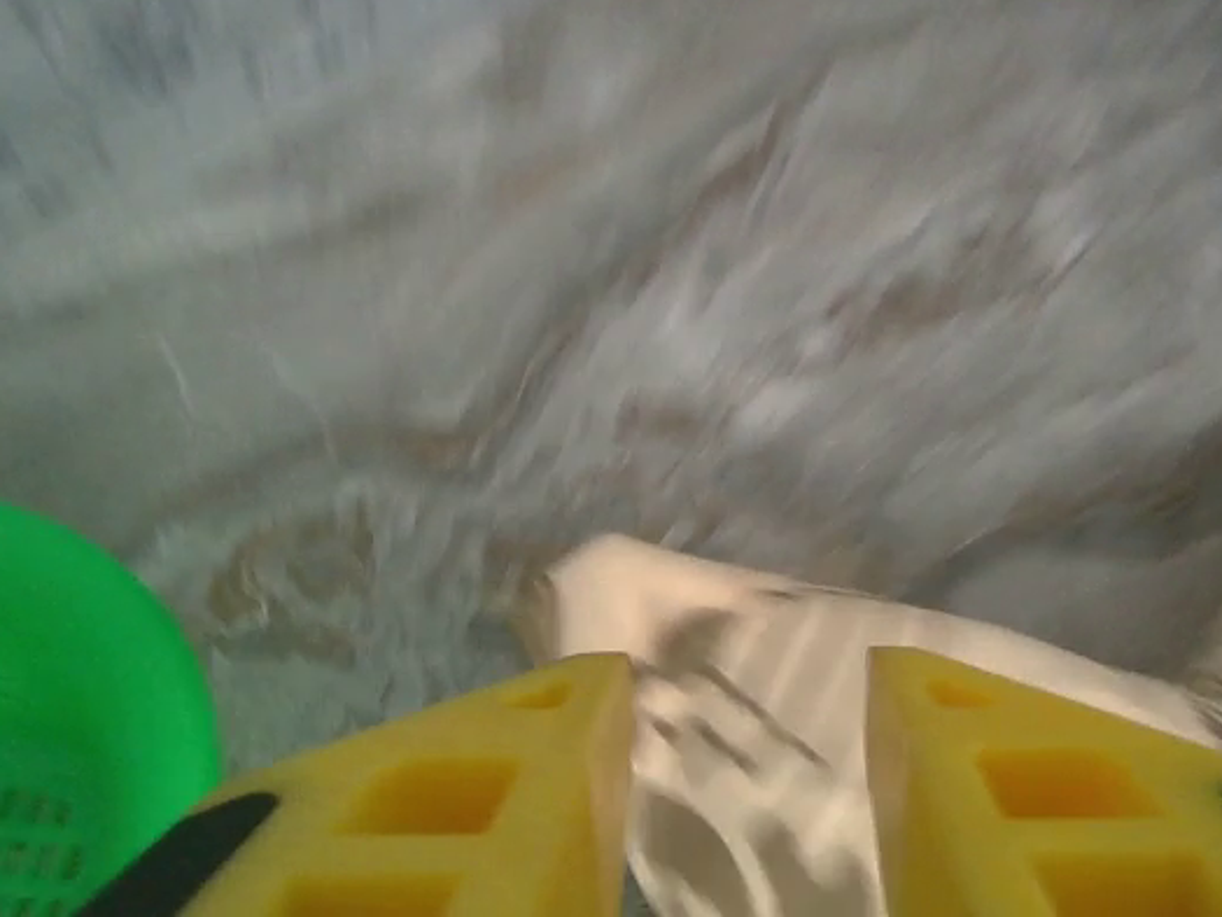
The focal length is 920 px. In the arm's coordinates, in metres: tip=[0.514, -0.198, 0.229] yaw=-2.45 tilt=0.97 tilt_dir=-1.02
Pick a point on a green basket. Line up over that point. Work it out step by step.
Green basket: pixel (96, 729)
Where the gripper would land: (601, 809)
Gap right in the image ≈ -0.102 m
Gap up in the image ≈ 0.007 m
Image right, in the arm's axes = (cos(yaw), sin(yaw)) = (cos(-2.45), sin(-2.45)) = (-0.770, -0.638)
Image up, in the arm's axes = (-sin(yaw), cos(yaw)) = (0.638, -0.770)
Move = gap right * image right + gap up * image up = -0.102 * (-0.770, -0.638) + 0.007 * (0.638, -0.770) = (0.083, 0.060) m
New position = tip + move = (0.514, -0.198) + (0.083, 0.060) = (0.597, -0.138) m
Distance to move = sqrt(0.083^2 + 0.060^2) = 0.102 m
Lined up before the move (within 0.02 m)? 0.102 >= 0.02, so no
